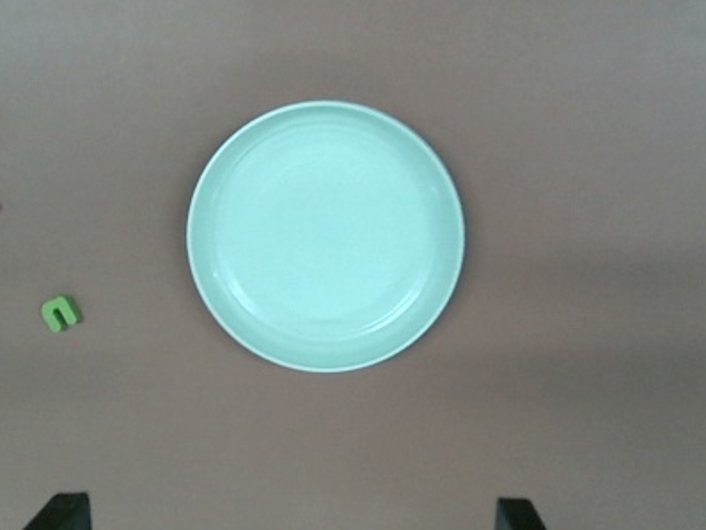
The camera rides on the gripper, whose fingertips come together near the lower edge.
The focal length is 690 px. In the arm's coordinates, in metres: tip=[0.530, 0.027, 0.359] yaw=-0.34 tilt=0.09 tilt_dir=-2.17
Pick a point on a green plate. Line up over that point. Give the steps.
Green plate: pixel (325, 238)
Where the gripper would land: (337, 246)
Offset right in the picture ≈ -0.009 m
Offset up in the picture ≈ 0.006 m
Picture right, in the arm's axes = (cos(yaw), sin(yaw)) = (cos(-0.34), sin(-0.34)) = (0.943, -0.333)
Picture up, in the arm's axes = (-sin(yaw), cos(yaw)) = (0.333, 0.943)
Move = offset right · picture right + offset up · picture up = -0.009 · (0.943, -0.333) + 0.006 · (0.333, 0.943) = (-0.006, 0.009) m
Target = tip + move = (0.530, 0.027) + (-0.006, 0.009) = (0.524, 0.036) m
Length of the move = √((-0.006)² + 0.009²) = 0.011 m
Lined up before moving (within 0.02 m)? 0.011 < 0.02, so yes
